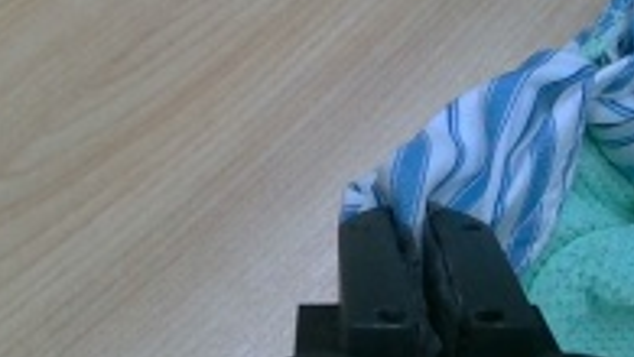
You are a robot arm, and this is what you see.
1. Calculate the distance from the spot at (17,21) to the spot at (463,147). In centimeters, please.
Around 15.1 centimeters, point to point.
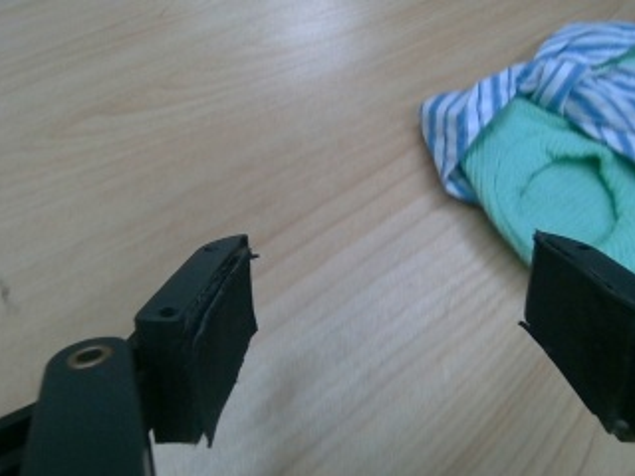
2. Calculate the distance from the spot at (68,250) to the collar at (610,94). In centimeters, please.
Around 23.2 centimeters, point to point.
